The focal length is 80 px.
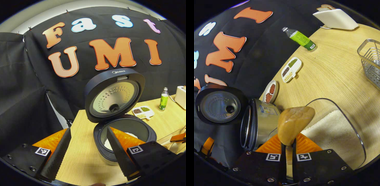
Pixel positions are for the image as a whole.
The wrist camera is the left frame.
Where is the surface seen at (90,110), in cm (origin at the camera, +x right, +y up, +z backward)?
(-0.9, -7.1, -28.5)

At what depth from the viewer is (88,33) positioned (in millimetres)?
554

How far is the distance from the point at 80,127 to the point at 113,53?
2.367ft

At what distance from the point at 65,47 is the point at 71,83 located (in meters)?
0.43

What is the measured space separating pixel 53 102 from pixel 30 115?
41.1 cm

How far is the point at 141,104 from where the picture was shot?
0.66 metres

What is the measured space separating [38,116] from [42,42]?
95.9 cm

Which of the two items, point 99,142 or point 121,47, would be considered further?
point 121,47

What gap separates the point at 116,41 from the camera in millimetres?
538

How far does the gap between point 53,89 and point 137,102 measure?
95.3 cm

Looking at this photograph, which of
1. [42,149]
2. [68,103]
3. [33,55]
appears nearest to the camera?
[42,149]

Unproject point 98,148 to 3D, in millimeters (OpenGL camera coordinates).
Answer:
(25, -231, -236)

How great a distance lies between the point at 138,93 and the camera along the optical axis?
11.19 inches

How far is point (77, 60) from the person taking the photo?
0.69 m

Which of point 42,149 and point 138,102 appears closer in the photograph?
point 42,149

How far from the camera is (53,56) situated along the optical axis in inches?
27.71

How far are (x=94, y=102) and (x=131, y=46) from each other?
0.62 metres

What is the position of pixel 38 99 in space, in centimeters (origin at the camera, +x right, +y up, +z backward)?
(-60.1, -7.9, -76.6)

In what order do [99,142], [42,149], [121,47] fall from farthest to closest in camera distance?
[121,47] > [99,142] > [42,149]

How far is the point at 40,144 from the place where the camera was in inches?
2.70

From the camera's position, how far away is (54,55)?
2.282 ft

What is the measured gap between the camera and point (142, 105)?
0.64 meters

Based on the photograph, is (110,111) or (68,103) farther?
(68,103)
